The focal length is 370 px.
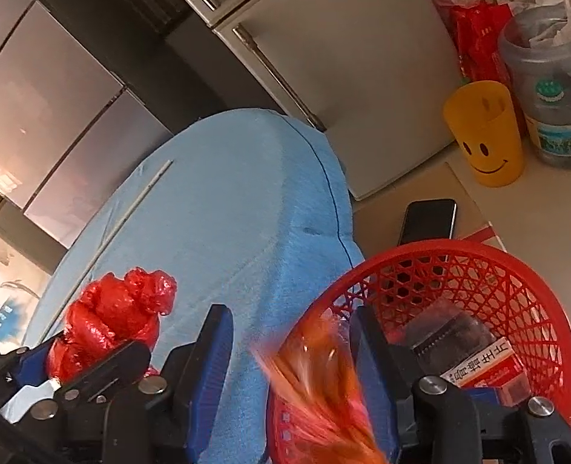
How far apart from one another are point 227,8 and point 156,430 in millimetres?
877

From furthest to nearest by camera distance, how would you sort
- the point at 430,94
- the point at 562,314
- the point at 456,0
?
the point at 430,94
the point at 456,0
the point at 562,314

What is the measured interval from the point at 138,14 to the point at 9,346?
1.691 m

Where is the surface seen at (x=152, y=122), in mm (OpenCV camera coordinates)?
(-340, -276, 877)

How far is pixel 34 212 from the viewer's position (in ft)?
3.192

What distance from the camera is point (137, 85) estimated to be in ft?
2.803

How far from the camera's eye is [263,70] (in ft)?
2.780

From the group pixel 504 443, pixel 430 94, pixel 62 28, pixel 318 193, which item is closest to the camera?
pixel 504 443

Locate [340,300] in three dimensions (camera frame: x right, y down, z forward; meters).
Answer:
(0.048, 0.060, 0.320)

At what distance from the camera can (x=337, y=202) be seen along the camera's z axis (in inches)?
15.58

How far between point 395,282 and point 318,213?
0.104m

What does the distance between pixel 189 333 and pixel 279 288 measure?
0.106 metres

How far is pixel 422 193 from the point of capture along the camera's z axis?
48.8cm

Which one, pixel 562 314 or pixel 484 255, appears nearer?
pixel 562 314

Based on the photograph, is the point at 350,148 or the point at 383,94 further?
the point at 350,148

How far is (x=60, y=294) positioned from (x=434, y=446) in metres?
0.862

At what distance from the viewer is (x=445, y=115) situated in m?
0.848

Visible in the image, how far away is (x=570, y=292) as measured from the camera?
608mm

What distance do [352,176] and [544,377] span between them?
36.09 inches

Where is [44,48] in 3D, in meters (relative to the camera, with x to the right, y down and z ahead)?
(-0.592, -0.440, 0.687)

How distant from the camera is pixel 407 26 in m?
0.814

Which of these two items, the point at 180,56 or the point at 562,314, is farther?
the point at 180,56

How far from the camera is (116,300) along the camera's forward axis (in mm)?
167
